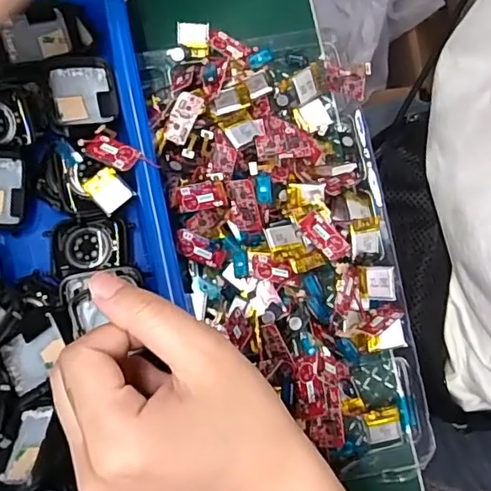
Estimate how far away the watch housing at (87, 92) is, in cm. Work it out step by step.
Edge pixels: (50, 93), (116, 93)
Actual span ≈ 3.8 cm
Span in pixels = 116 − 50 = 66 px
Focal length ≈ 540 px
Depth = focal length × actual span / span in pixels = 540 × 3.8 / 66 = 31.1 cm
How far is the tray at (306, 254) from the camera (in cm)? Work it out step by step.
Edge pixels: (255, 39), (354, 480)
Actual span ≈ 25.3 cm
Span in pixels = √((354 − 255)² + (480 − 39)²) = 452 px
Depth = focal length × actual span / span in pixels = 540 × 25.3 / 452 = 30.2 cm
